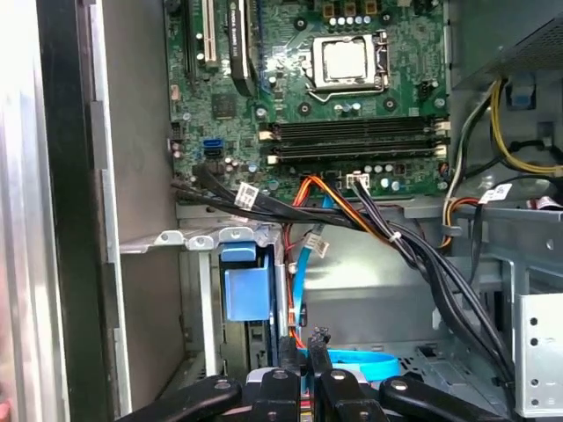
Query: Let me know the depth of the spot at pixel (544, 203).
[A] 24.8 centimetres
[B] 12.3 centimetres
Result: [A] 24.8 centimetres
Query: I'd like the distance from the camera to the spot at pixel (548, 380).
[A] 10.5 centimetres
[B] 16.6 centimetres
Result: [B] 16.6 centimetres
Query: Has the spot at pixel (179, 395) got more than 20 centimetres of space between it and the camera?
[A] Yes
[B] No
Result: [B] No
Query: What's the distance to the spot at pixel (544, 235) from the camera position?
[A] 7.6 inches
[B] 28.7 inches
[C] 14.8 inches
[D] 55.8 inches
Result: [A] 7.6 inches
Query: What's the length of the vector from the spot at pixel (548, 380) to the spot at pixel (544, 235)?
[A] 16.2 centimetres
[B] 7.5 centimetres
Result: [B] 7.5 centimetres
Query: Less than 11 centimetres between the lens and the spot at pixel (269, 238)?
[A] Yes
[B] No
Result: [B] No
